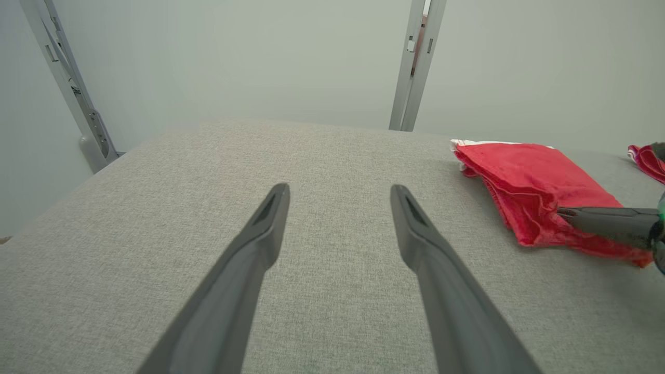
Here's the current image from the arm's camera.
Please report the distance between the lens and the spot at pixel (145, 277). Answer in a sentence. The depth of the spot at pixel (145, 277) is 8.1 inches.
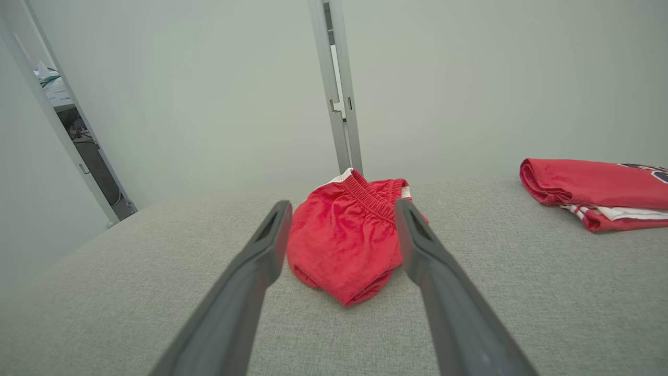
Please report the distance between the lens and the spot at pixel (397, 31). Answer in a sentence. The depth of the spot at pixel (397, 31) is 25.3 inches.
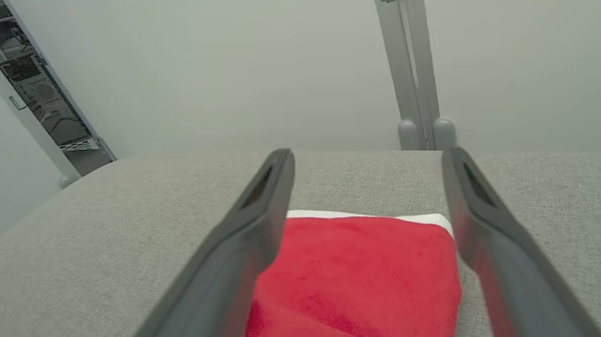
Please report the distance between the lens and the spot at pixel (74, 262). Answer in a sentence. The depth of the spot at pixel (74, 262) is 16.7 inches.
